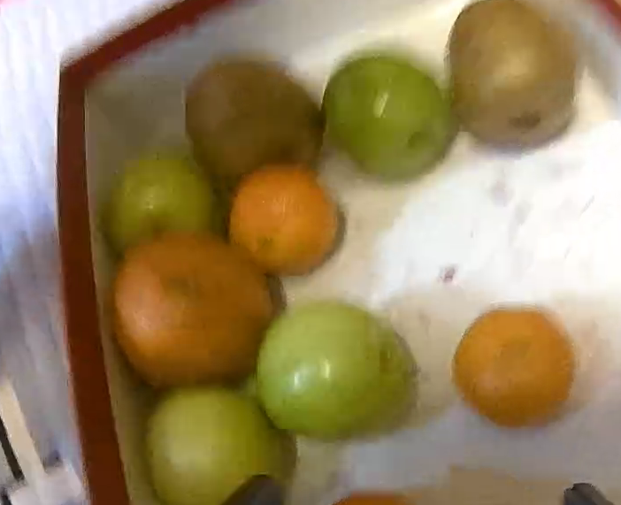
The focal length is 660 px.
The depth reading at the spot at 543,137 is 246 millimeters.
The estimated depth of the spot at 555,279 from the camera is 226 millimeters.
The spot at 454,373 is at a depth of 208 millimeters.
